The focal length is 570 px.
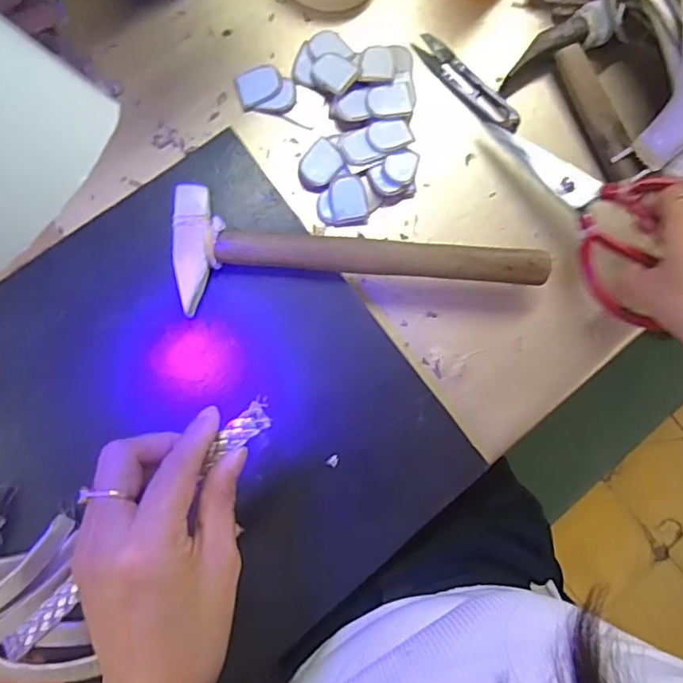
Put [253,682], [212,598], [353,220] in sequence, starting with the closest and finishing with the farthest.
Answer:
[212,598] → [253,682] → [353,220]

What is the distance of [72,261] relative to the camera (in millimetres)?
387

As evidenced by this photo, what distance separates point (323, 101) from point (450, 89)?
0.318 feet

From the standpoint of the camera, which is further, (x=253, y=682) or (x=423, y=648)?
(x=253, y=682)

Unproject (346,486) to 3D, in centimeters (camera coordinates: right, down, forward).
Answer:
(0.3, 9.9, 38.1)

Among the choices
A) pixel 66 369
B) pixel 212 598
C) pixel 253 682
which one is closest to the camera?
pixel 212 598

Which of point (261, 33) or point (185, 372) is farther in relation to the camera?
point (261, 33)

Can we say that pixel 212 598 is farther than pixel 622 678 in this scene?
Yes

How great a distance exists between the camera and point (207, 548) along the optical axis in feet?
0.83

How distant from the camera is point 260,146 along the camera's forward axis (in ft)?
1.41

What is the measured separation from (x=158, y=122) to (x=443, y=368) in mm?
274

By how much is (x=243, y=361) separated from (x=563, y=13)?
0.36 metres

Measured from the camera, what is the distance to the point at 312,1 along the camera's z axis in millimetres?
440

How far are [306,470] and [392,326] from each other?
0.400ft

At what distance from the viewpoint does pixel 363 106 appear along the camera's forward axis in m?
0.42

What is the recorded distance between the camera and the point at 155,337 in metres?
0.39

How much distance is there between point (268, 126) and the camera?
16.98 inches

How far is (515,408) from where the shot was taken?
0.42 m

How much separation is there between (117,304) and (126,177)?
9.6 cm

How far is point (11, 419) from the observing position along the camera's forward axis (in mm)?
373

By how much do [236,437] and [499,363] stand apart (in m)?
0.22

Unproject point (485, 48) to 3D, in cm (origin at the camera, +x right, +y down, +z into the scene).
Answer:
(11.2, -22.7, 46.1)

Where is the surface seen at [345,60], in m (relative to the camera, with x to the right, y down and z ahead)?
(0.003, -0.203, 0.431)
